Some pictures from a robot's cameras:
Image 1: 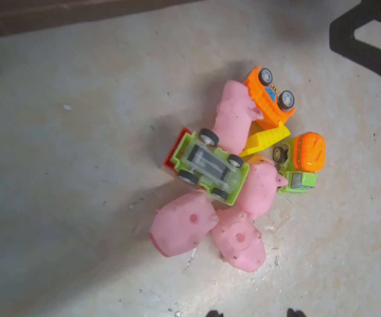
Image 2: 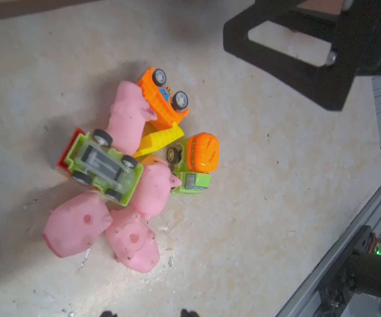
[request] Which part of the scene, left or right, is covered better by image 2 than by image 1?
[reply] Right.
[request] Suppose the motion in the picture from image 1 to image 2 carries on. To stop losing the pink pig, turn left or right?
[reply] Left.
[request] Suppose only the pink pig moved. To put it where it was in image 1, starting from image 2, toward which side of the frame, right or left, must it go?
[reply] Right.
